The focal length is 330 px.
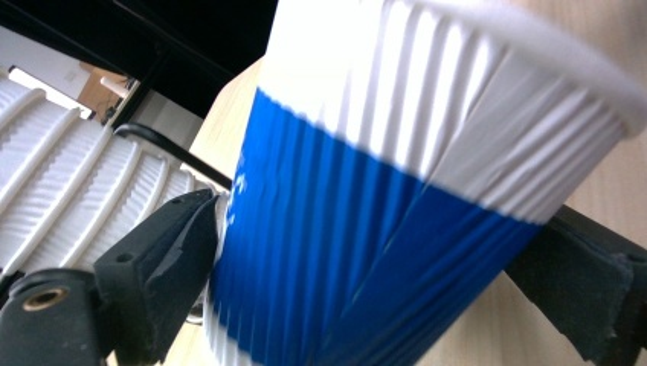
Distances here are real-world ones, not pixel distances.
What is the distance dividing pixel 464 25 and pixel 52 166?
0.155 m

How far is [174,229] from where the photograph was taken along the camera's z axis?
0.078 m

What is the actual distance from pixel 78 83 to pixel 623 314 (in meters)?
2.773

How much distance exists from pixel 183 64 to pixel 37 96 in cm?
138.4

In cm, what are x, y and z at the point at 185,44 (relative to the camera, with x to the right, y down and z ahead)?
(-55.4, -55.3, 131.4)

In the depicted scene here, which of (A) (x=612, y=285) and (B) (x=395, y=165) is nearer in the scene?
(B) (x=395, y=165)

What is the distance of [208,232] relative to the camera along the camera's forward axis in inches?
3.49

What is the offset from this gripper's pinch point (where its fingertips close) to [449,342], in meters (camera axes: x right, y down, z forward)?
(0.042, 0.058, 0.021)

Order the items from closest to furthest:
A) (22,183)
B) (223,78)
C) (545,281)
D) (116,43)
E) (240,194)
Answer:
(240,194), (545,281), (22,183), (116,43), (223,78)

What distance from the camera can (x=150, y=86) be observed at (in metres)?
1.293

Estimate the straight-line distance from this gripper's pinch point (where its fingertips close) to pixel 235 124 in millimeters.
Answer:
393

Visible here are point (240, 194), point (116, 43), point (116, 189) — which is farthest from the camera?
point (116, 43)

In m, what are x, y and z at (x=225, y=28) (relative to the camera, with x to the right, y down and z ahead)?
(-0.417, -0.654, 1.388)

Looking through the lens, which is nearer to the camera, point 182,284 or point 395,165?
point 395,165

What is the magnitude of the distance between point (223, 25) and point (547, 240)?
1532mm

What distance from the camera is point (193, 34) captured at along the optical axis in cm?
133.0

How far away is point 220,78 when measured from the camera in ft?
4.693

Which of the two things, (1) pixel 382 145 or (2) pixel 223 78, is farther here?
(2) pixel 223 78

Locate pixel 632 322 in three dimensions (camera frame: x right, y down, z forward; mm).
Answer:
(64, 29, 69)

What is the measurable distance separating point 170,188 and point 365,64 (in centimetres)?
15.0

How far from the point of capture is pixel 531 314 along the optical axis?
0.120 meters

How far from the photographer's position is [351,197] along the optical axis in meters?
0.046

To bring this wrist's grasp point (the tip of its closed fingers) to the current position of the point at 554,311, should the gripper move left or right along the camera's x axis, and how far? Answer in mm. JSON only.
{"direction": "right", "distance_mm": 49}

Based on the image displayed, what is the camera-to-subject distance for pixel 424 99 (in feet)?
0.147

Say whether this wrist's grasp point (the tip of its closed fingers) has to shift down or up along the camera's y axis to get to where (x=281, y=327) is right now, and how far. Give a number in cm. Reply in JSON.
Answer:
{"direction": "down", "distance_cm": 2.0}

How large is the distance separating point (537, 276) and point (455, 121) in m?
0.067

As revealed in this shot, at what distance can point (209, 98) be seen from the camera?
4.718 feet
